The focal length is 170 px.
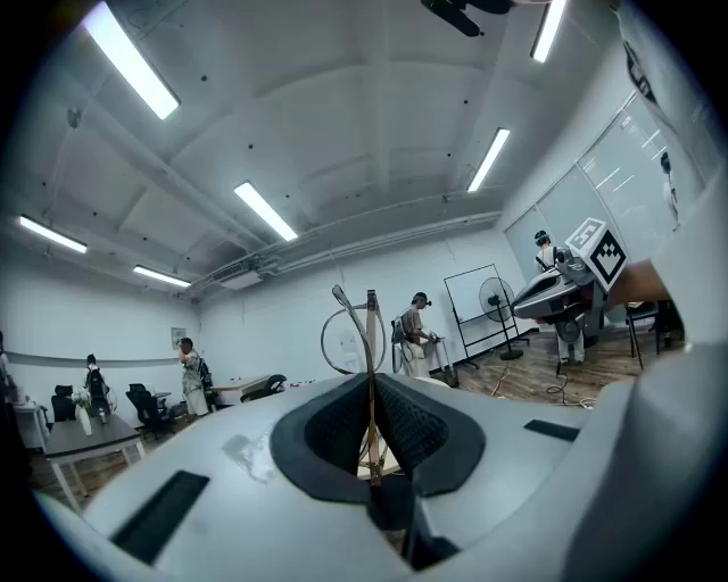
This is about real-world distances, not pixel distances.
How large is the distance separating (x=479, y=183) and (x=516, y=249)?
178.5cm

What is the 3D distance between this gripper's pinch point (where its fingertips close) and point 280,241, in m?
2.989

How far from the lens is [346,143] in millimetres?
1993

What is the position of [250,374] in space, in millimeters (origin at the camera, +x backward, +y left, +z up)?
(-3109, 2514, -1837)

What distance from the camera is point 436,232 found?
321.6cm

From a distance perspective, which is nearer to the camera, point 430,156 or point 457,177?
point 430,156

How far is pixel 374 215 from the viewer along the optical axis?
360.3 cm

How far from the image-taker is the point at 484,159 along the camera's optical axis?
5.800 ft

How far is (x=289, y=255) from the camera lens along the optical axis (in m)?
3.534

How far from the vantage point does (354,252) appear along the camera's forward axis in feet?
10.598

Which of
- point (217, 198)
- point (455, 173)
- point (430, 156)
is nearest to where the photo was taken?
point (217, 198)

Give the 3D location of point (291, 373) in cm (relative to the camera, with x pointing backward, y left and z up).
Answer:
(-307.2, 148.5, -165.8)

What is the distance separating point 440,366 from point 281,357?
3.130 meters

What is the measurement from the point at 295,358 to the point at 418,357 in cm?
235.9

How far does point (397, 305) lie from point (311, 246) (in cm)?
219.5

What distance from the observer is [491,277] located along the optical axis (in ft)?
8.754

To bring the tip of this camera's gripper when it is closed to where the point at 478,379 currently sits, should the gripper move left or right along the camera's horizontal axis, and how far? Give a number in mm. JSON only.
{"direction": "right", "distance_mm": 1601}

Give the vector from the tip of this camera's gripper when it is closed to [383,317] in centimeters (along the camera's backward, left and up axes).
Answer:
(-311.7, -32.4, -46.8)

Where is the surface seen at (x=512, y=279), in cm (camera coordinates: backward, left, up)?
(-322.8, -332.9, 25.9)

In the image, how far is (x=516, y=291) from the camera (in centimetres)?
317.2

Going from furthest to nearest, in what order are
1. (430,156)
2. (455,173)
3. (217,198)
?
1. (455,173)
2. (430,156)
3. (217,198)

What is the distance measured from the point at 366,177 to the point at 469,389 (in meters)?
3.642

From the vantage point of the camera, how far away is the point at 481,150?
2.447 metres

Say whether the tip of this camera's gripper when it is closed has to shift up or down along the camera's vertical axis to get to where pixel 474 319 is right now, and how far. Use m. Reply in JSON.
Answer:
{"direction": "down", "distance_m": 0.525}

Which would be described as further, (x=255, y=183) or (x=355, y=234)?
(x=355, y=234)

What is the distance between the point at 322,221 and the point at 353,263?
1.107 m

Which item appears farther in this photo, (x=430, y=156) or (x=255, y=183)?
(x=430, y=156)
